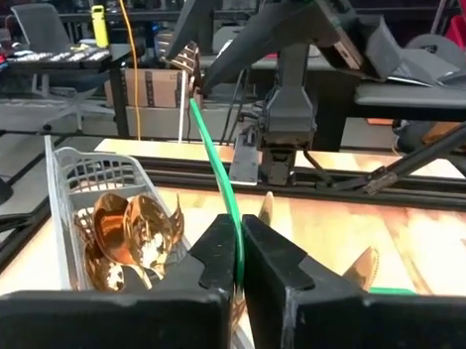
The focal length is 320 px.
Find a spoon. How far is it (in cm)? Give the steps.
Pixel: (148, 224)
Edges: (148, 196), (148, 267)
Size in the image = 267 - 196 = 71 px
True size ~ 5.9 cm
Distance from the camera = focal length * true size / size in the image = 320 * 5.9 / 71 = 26.6 cm
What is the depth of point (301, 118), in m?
0.474
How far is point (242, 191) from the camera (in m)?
0.557
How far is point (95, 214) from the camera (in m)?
0.266
